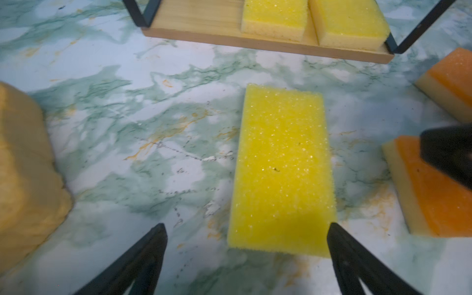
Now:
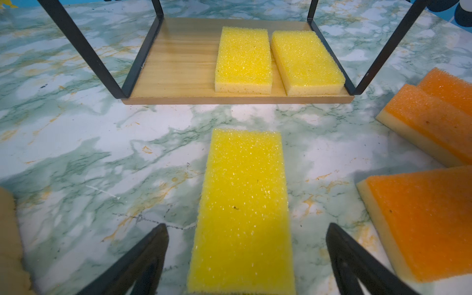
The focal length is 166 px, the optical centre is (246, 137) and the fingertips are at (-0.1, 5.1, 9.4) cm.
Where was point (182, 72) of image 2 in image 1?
[206, 7]
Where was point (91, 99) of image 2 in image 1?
[110, 27]
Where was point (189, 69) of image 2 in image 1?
[214, 5]
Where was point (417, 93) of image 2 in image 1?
[469, 58]
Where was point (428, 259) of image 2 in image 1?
[449, 218]
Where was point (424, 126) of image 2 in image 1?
[470, 94]
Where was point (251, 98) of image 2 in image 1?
[279, 44]
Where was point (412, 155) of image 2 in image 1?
[447, 126]
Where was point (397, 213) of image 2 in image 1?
[424, 173]
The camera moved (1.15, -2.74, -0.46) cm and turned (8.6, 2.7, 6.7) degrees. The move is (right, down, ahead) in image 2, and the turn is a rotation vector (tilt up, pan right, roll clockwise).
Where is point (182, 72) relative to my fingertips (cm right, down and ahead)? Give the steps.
Same point in image 1: (206, 7)
Lens distortion: small, but non-square pixels can throw off triangulation
Depth by eye ≈ 22.3 cm
Right of the camera ≈ -8.7 cm
Down from the camera ≈ -8.1 cm
Offset = (right, down, depth) − fingertips = (-8.7, -8.1, 22.3) − (-0.1, 5.1, 9.4) = (-8.6, -13.2, 12.9) cm
Is that point where the fingertips would close? no
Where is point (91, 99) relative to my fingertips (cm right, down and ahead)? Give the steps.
Same point in image 1: (110, 27)
Lens distortion: small, but non-square pixels can throw off triangulation
Depth by eye ≈ 20.4 cm
Right of the camera ≈ -19.2 cm
Down from the camera ≈ -4.3 cm
Offset = (right, down, depth) − fingertips = (-19.2, -4.3, 20.4) − (-0.1, 5.1, 9.4) = (-19.1, -9.4, 11.0) cm
Is that point where the fingertips would close? no
